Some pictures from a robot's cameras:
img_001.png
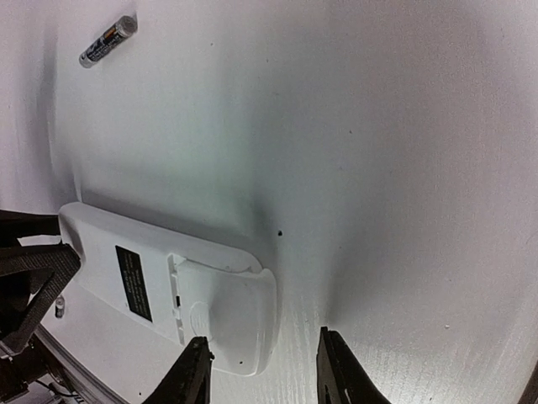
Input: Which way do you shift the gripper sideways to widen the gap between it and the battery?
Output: right
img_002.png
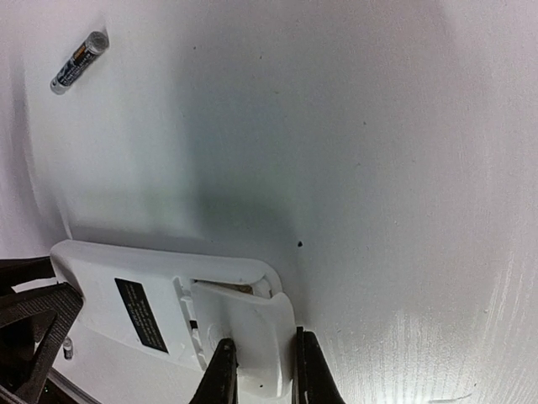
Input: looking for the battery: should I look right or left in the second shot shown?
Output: left
